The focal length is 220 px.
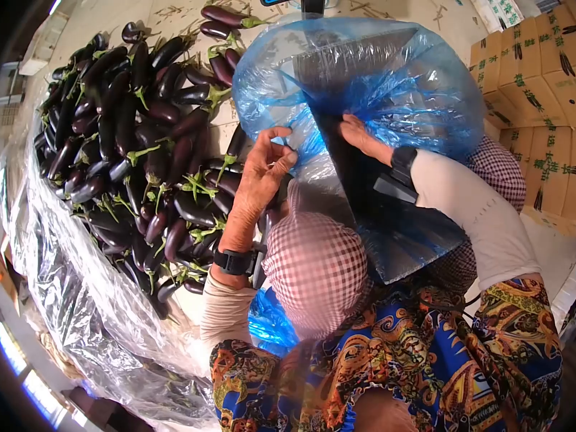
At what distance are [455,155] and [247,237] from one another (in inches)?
13.43

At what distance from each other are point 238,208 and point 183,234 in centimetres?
36.4

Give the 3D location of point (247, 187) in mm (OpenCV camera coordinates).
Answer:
(-58, -40, 311)

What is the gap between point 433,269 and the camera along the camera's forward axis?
1.121 ft

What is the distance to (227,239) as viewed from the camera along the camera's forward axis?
1.032ft

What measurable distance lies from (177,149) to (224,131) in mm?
157

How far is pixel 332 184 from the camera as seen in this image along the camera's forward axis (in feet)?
1.056

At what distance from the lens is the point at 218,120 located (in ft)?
1.953

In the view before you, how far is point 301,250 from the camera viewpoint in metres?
0.196

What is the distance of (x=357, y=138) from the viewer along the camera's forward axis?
0.333 m

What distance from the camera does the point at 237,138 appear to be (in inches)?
22.02

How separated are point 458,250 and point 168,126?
75.8cm

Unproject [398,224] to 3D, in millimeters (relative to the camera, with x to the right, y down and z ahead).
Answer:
(201, 17, 370)

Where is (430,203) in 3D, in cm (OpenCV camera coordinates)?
(20.4, -1.6, 27.2)

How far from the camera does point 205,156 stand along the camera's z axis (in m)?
0.596

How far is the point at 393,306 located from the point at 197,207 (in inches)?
20.95

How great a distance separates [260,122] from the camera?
31.8 cm

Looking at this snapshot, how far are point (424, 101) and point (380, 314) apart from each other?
0.287 m

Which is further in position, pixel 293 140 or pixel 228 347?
pixel 293 140
